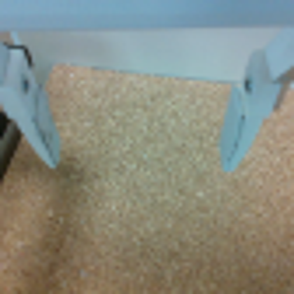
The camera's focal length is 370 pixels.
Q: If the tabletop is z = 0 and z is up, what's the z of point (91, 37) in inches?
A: 1.7 inches
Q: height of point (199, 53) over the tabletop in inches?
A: 1.1 inches
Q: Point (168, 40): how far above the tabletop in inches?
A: 1.7 inches
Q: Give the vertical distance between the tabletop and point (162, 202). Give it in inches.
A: 0.0 inches
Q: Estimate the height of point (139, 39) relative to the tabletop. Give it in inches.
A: 1.7 inches
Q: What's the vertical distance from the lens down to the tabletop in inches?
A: 12.7 inches
